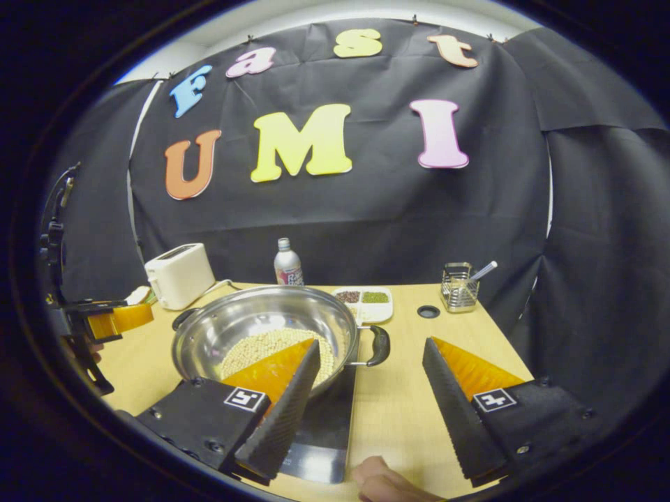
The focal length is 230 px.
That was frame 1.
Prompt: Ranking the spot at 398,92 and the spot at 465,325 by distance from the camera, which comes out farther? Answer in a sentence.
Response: When the spot at 398,92 and the spot at 465,325 are compared by camera distance, the farther is the spot at 398,92.

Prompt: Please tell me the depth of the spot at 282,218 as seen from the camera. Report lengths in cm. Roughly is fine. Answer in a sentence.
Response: From the lens, the spot at 282,218 is about 76 cm away.

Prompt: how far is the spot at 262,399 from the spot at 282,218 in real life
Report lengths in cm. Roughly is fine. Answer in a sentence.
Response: The Euclidean distance from the spot at 282,218 to the spot at 262,399 measures 74 cm.

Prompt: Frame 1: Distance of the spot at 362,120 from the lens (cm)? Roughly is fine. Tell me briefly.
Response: The spot at 362,120 is at a depth of 62 cm.

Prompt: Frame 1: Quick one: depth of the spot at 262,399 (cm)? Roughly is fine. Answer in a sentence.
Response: The z-distance from the camera to the spot at 262,399 is 7 cm.

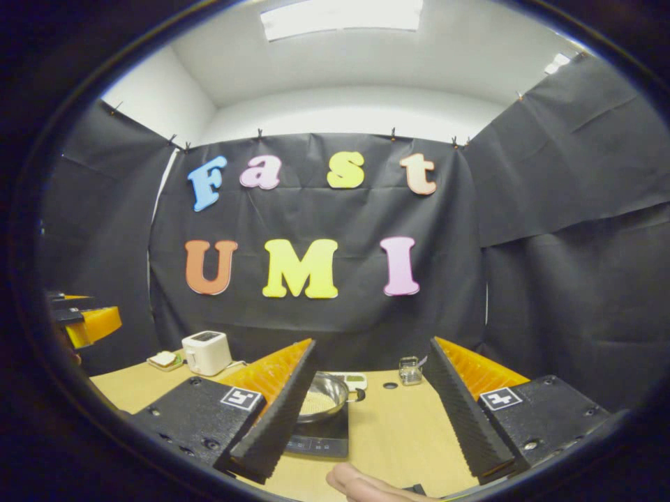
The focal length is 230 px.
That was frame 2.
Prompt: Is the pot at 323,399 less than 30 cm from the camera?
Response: no

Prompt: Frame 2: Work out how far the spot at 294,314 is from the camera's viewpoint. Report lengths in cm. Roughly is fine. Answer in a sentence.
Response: The image puts the spot at 294,314 at a depth of 101 cm.

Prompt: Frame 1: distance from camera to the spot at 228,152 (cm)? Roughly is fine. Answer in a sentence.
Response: Looking through the camera, the spot at 228,152 is about 71 cm away.

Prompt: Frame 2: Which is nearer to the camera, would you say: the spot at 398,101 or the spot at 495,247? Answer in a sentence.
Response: Weighing the spot at 398,101 against the spot at 495,247 for camera distance, the nearer is the spot at 495,247.

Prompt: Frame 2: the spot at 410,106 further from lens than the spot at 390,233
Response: yes

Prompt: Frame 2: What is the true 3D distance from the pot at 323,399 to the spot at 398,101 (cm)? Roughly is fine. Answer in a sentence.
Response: The distance of the pot at 323,399 from the spot at 398,101 is about 236 cm.

